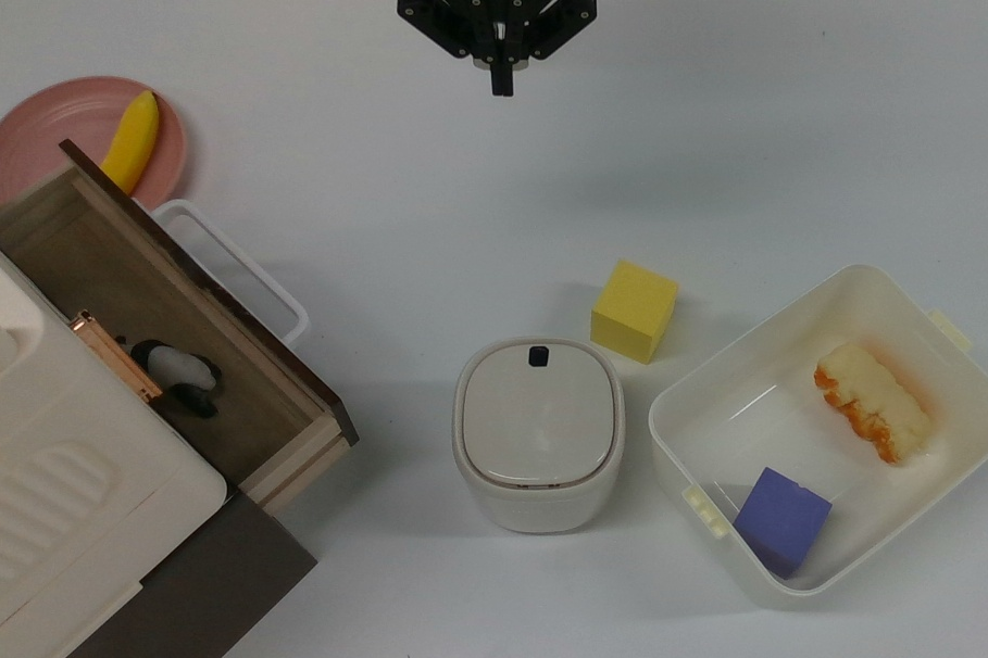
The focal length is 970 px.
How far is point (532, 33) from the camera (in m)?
0.645
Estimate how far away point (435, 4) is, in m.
0.611
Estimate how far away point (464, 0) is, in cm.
59.8
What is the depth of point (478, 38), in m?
0.622
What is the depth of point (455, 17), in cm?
64.0
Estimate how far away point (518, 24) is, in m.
0.612
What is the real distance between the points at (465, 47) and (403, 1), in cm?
5.3
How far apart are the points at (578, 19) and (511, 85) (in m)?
0.088
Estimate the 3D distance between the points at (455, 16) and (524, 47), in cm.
4.8
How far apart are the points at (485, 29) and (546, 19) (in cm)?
4.9
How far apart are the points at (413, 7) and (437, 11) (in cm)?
2.3
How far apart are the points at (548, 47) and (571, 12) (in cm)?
3.3
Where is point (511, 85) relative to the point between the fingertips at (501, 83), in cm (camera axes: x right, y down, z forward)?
0.8, 0.4, -0.9
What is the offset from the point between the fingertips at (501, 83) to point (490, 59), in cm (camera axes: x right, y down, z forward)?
-0.3, -0.4, -4.4
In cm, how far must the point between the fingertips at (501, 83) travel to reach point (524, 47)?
5.1
